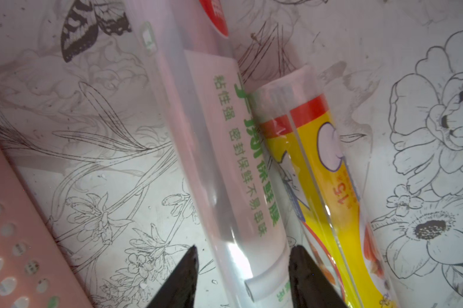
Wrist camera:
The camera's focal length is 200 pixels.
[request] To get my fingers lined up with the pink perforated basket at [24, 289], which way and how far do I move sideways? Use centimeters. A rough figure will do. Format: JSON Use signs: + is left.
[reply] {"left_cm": 14}
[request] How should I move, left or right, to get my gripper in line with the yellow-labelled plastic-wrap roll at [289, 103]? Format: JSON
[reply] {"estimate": "right"}
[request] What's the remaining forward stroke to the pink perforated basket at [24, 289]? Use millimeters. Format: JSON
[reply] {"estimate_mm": 13}
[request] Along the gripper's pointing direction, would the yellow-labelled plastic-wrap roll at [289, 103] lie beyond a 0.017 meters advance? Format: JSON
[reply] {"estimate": true}
